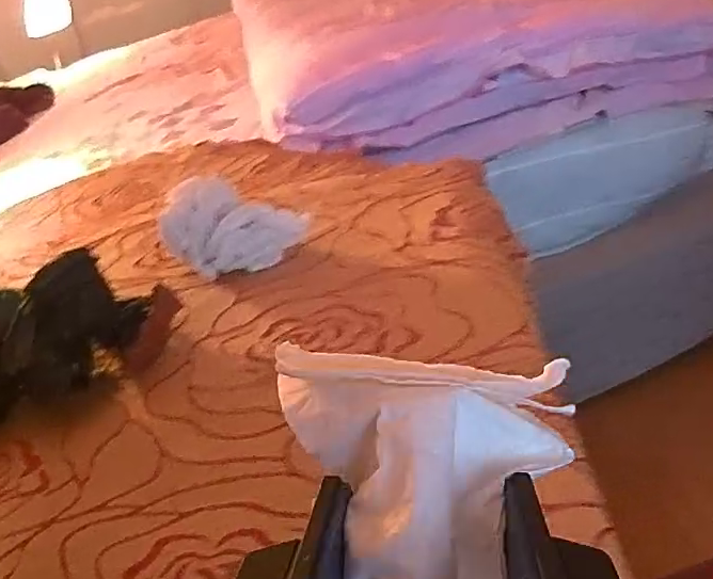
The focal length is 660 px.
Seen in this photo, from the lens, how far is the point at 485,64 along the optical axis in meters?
0.851

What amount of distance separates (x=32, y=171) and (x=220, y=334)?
3.422 feet

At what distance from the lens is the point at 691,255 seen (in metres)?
0.913

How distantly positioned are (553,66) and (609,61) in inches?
3.92

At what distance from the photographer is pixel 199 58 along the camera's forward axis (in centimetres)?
168.0

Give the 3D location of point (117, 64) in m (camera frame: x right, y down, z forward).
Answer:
(-0.802, -0.752, 2.002)

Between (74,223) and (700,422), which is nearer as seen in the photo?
(74,223)

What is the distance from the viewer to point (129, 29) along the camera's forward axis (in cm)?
345.1

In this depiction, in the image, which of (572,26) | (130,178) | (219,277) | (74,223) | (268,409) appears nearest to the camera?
(268,409)

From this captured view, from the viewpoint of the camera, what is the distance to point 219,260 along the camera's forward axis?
14.31 inches

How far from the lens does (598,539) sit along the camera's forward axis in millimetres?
193

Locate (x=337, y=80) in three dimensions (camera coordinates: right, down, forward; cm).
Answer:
(-2.8, -27.3, 83.0)

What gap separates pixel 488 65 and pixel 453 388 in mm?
814

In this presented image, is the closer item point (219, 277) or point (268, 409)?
point (268, 409)

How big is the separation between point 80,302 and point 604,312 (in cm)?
79.8

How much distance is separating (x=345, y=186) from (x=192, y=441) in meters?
0.234

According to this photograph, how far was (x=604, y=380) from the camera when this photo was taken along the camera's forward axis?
999 mm

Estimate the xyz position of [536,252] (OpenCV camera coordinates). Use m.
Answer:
(0.261, -0.057, 0.937)

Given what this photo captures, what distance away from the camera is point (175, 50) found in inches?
75.40

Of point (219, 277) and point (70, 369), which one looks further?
point (219, 277)

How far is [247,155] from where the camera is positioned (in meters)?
0.581

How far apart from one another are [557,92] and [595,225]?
0.210 metres

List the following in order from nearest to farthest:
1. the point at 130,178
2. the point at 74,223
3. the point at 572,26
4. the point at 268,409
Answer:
the point at 268,409 → the point at 74,223 → the point at 130,178 → the point at 572,26
